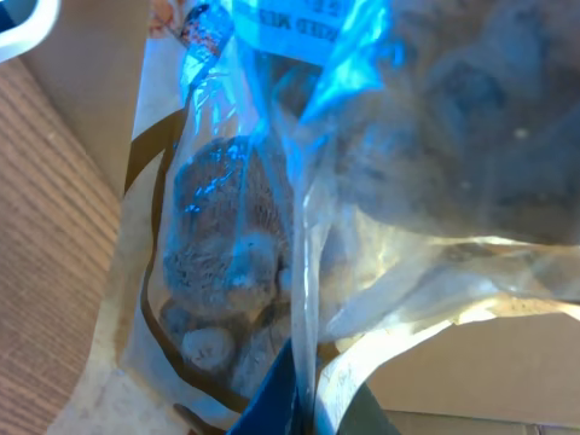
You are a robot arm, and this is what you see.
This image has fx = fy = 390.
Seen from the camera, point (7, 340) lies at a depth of 8 inches.
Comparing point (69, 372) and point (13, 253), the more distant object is point (69, 372).
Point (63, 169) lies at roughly 9 inches from the camera.
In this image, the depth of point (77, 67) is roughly 9 inches.
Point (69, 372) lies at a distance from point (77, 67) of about 7 inches.
